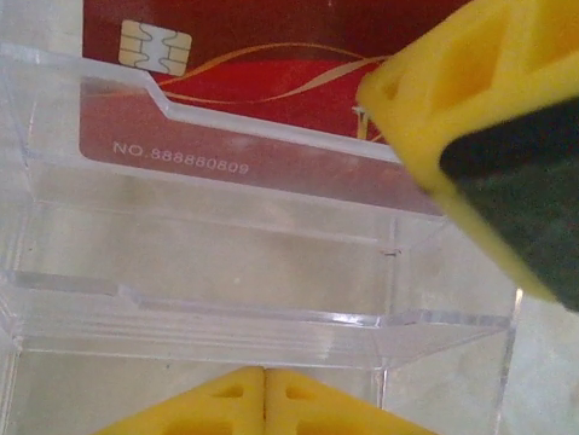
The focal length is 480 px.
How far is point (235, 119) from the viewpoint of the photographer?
0.276ft

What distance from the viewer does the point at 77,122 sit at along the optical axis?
0.084 m

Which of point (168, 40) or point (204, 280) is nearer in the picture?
point (168, 40)

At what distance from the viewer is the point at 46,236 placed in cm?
11.6

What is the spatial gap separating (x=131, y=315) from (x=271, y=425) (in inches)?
1.40

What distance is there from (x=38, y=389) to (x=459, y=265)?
0.424 feet

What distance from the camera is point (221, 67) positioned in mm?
78

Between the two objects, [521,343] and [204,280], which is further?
[521,343]

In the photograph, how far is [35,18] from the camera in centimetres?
12.0

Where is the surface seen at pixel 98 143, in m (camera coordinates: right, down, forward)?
(-0.036, -0.014, 0.088)

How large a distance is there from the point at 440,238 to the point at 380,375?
1.87 inches

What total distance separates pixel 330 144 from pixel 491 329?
0.166 ft

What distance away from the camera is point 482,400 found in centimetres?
15.6

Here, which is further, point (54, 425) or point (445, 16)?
point (54, 425)

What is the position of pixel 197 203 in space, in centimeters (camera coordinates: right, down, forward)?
(-2.5, -0.4, 13.1)

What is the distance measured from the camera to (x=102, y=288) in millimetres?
72

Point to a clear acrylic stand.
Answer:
(196, 289)

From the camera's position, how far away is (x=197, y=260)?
0.129m
